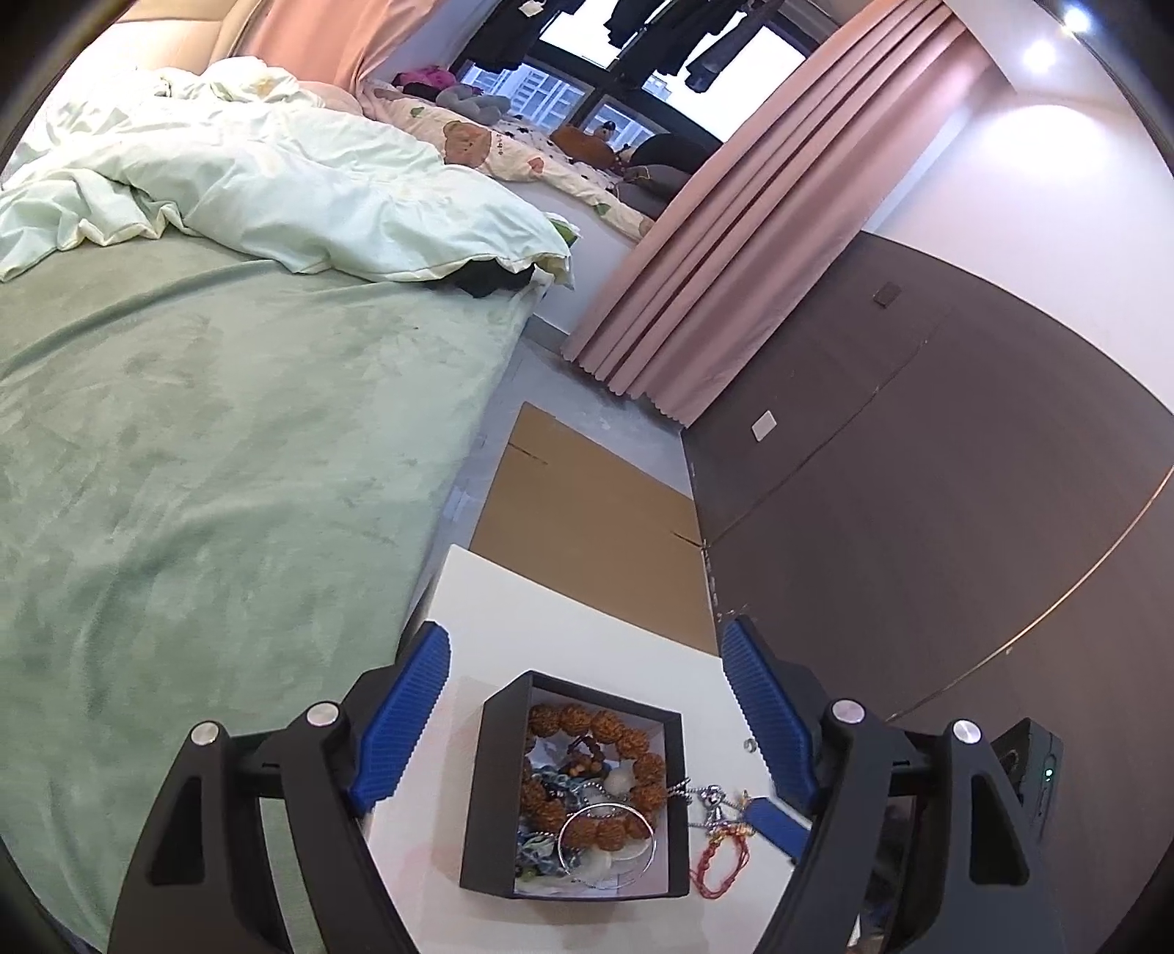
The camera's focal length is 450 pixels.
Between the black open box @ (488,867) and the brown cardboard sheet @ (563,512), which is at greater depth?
the brown cardboard sheet
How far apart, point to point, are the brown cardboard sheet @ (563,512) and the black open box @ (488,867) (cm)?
100.4 centimeters
